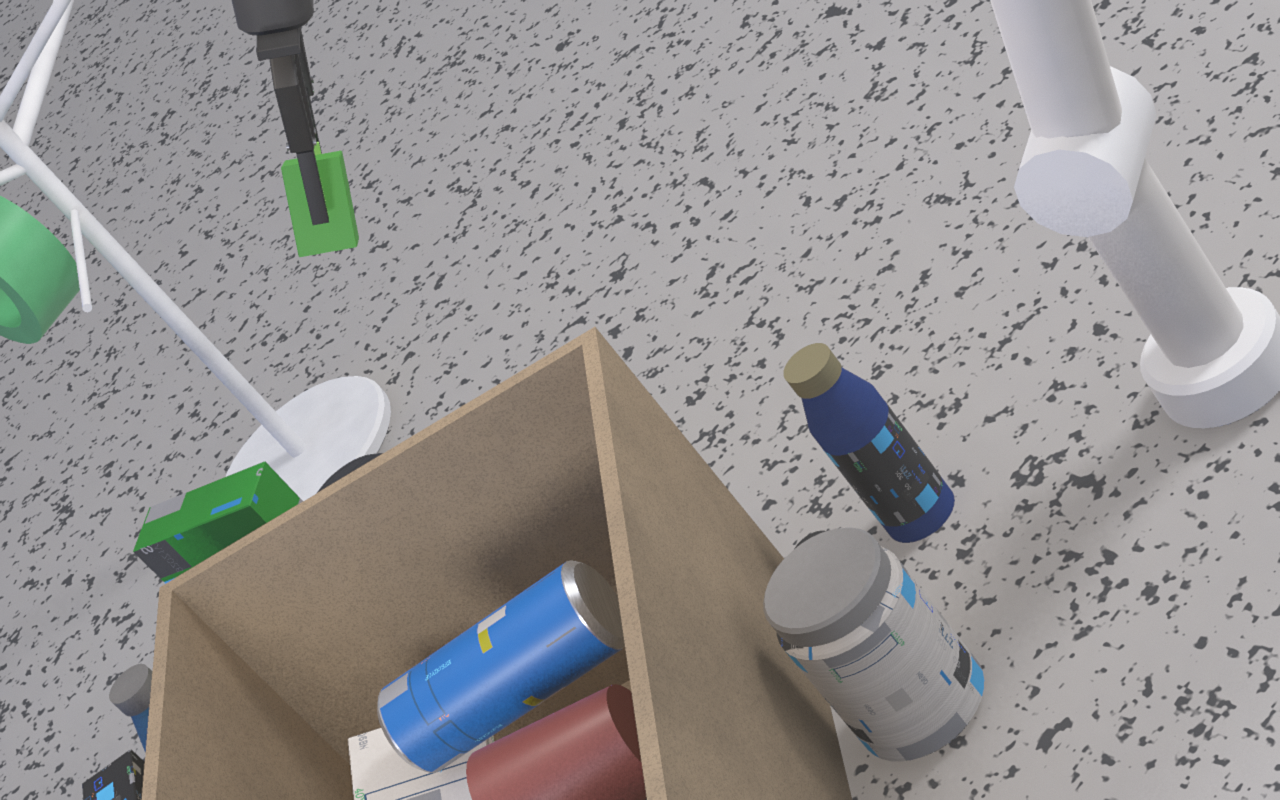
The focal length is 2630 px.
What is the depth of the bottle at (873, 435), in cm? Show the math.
Actual size ~ 4.4 cm
Endpoints: (835, 464), (897, 417)
Size in pixels = sqrt((897 - 835)**2 + (464 - 417)**2) = 78 px
Distance from the camera = focal length * actual size / size in pixels = 2630 * 4.4 / 78 = 148.4 cm
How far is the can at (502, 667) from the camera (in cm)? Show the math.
Actual size ~ 5.2 cm
Endpoints: (474, 625), (530, 709)
Size in pixels = sqrt((530 - 474)**2 + (709 - 625)**2) = 101 px
Distance from the camera = focal length * actual size / size in pixels = 2630 * 5.2 / 101 = 135.4 cm
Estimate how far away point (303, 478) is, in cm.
193.2
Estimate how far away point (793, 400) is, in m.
1.674
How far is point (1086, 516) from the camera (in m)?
1.442
